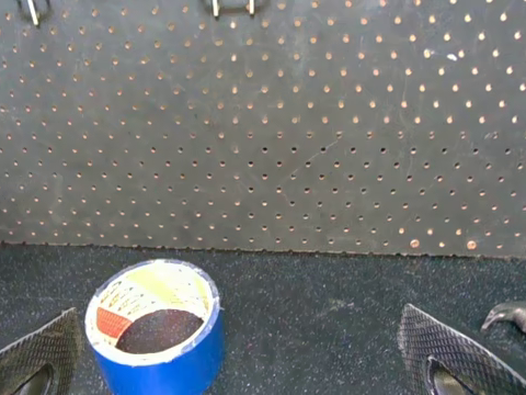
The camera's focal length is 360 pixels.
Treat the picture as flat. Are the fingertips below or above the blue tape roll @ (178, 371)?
above

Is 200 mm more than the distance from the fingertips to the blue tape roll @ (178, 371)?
yes

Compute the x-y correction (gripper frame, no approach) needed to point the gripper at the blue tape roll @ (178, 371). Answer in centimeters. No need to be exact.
left: 4 and down: 12

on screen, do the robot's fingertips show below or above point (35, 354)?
above

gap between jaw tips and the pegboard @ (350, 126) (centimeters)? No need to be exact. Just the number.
24

